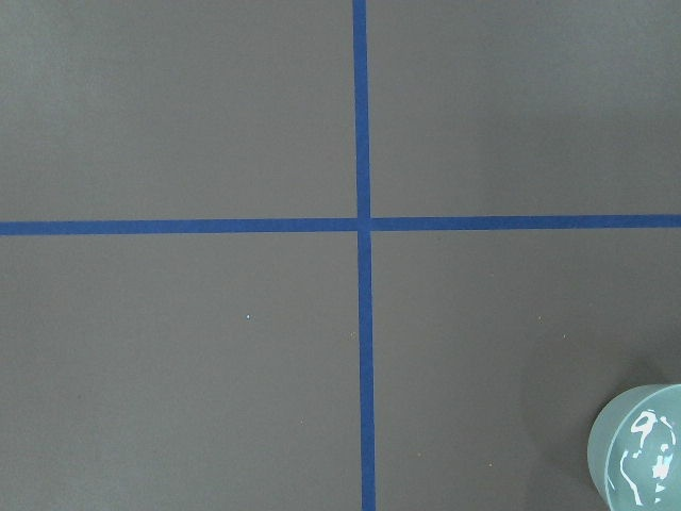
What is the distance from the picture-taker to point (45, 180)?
1.196 feet

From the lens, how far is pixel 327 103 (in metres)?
0.371

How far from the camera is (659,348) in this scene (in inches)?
14.71

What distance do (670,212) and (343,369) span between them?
0.278m

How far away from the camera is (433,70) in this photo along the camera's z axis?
37.4 centimetres

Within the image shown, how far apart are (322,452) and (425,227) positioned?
0.184m

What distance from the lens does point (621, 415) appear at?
1.112 feet

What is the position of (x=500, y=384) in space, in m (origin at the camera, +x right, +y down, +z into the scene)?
(0.120, 0.095, 0.369)

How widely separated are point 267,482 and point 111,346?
0.152 m

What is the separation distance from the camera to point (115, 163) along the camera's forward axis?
1.201 ft

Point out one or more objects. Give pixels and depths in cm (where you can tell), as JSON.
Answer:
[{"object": "water", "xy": [641, 471]}, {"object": "green bowl", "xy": [641, 448], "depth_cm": 36.3}]

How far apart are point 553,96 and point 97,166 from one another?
13.68 inches

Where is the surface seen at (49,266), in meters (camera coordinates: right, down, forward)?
(-0.214, 0.007, 0.363)

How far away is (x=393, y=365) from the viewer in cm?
36.8

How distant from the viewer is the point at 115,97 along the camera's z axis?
367mm
